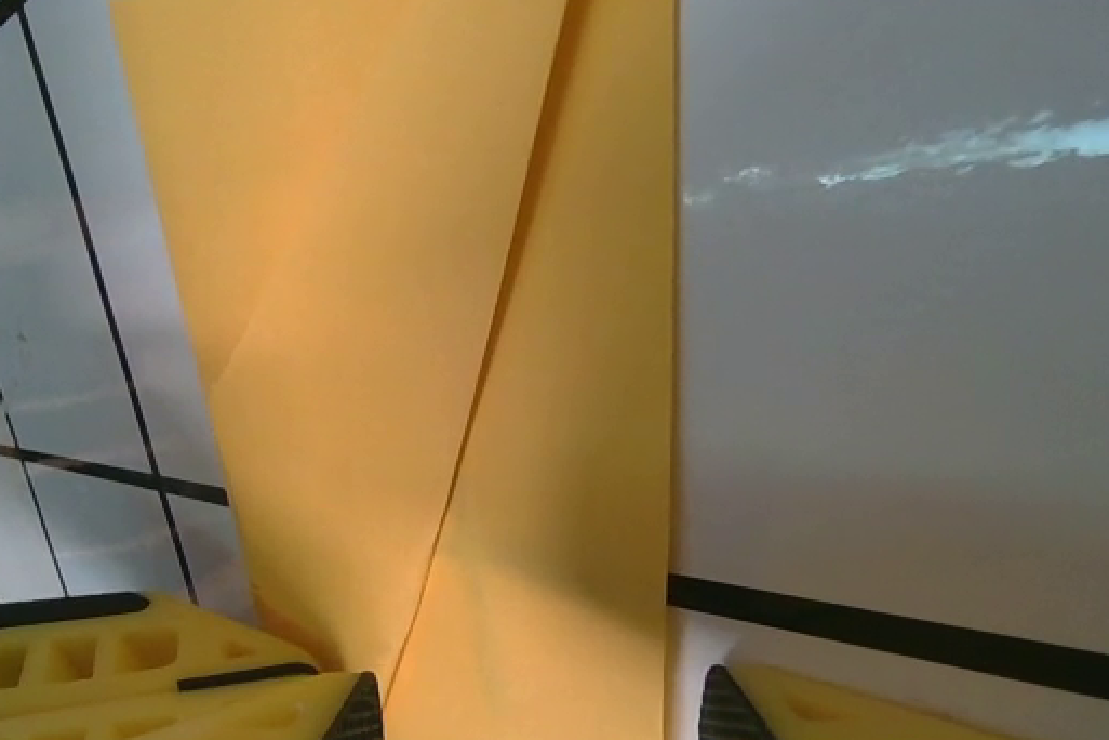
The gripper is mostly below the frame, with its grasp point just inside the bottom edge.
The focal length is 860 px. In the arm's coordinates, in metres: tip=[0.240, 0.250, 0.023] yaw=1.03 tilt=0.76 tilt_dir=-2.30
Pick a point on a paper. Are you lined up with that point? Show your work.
Paper: pixel (483, 301)
Spot straight below the gripper: (614, 659)
Gap right in the image ≈ -0.018 m
Gap up in the image ≈ 0.041 m
Image right, in the arm's axes = (cos(yaw), sin(yaw)) = (cos(1.03), sin(1.03)) = (0.515, 0.857)
Image up, in the arm's axes = (-sin(yaw), cos(yaw)) = (-0.857, 0.515)
Move = gap right × image right + gap up × image up = -0.018 × (0.515, 0.857) + 0.041 × (-0.857, 0.515) = (-0.044, 0.006) m
New position = tip + move = (0.240, 0.250) + (-0.044, 0.006) = (0.196, 0.256) m
Length of the move = √((-0.044)² + 0.006²) = 0.044 m
Lined up (within 0.02 m)? 0.044 ≥ 0.02, so no
